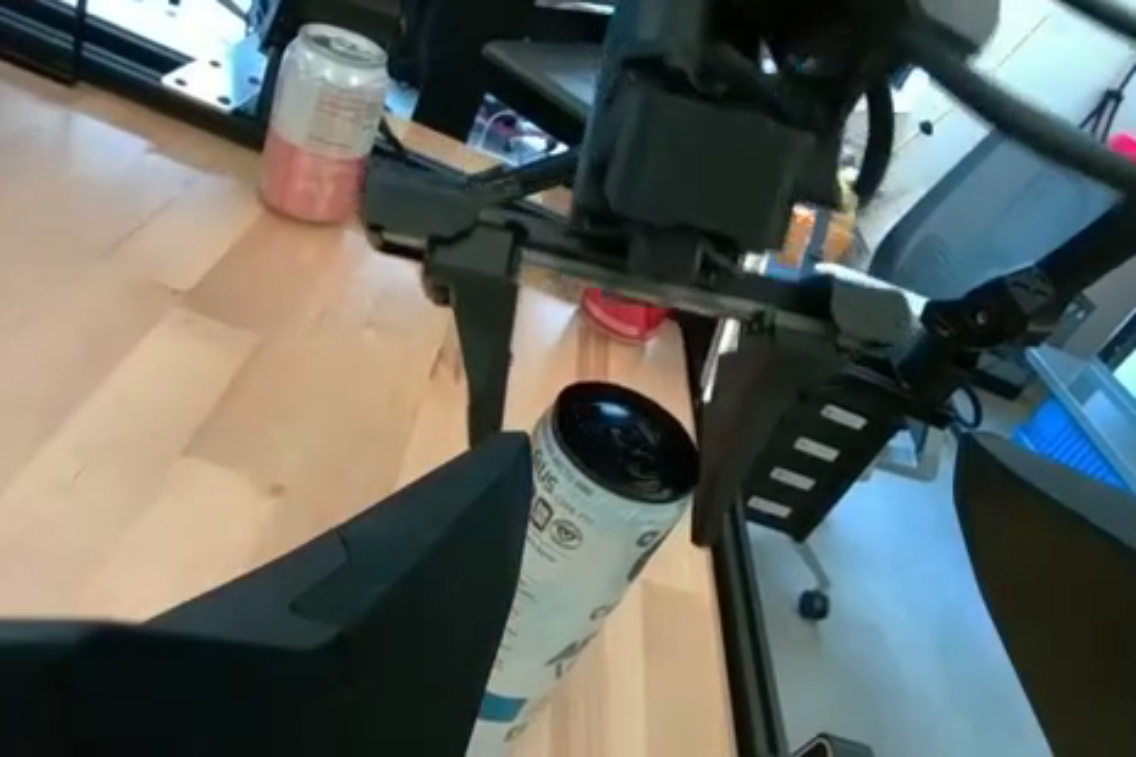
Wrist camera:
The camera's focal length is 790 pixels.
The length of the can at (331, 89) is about 128 mm.
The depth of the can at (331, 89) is 499 mm.
